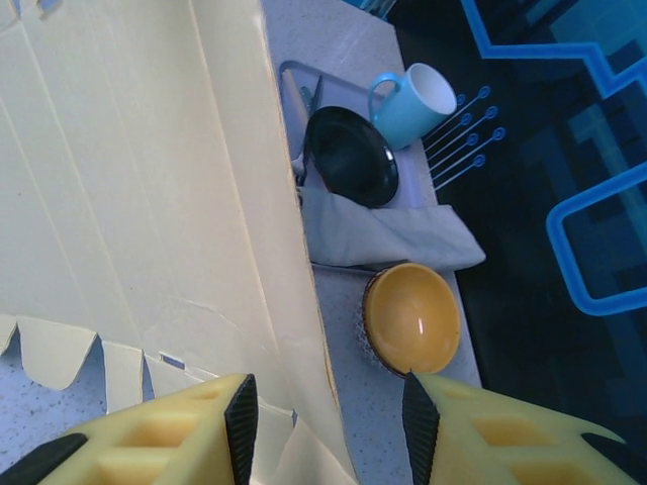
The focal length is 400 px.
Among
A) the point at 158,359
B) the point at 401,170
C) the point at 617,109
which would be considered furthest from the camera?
the point at 401,170

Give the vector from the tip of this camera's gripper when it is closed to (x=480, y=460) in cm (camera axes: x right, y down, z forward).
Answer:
(2.0, -0.5, -3.8)

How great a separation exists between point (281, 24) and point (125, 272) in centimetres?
53.8

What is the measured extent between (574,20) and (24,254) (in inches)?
23.19

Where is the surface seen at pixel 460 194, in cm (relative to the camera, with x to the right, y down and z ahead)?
(19.9, -7.7, 58.1)

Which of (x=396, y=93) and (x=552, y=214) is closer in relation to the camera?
(x=552, y=214)

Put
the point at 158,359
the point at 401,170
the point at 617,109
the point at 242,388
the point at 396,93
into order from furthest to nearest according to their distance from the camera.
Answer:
the point at 401,170 → the point at 396,93 → the point at 617,109 → the point at 158,359 → the point at 242,388

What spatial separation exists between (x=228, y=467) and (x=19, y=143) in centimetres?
18.2

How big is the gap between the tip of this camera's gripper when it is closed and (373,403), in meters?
0.355

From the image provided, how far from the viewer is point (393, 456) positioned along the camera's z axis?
16.02 inches

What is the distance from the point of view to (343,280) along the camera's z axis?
46.1 centimetres

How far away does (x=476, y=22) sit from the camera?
587 mm

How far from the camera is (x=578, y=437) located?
60mm

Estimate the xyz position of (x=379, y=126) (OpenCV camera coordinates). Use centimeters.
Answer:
(7.8, -17.1, 56.4)

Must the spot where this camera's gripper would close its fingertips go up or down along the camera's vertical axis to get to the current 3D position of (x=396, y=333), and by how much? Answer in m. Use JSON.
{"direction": "down", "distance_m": 0.058}

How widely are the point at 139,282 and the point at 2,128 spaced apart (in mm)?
96

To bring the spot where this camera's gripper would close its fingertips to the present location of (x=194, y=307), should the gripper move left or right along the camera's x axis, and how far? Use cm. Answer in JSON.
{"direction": "left", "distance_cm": 5.2}

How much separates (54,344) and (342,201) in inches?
12.55

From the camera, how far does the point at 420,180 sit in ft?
1.986

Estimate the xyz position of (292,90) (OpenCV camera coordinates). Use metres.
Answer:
(-0.043, -0.210, 0.530)

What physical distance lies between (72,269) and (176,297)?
81mm

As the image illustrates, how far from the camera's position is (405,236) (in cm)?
47.9

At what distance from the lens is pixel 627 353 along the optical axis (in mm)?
385

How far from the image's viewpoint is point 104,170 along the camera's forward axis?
15.2 centimetres

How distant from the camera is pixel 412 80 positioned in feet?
1.735

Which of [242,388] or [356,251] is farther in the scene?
[356,251]

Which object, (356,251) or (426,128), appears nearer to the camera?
(356,251)
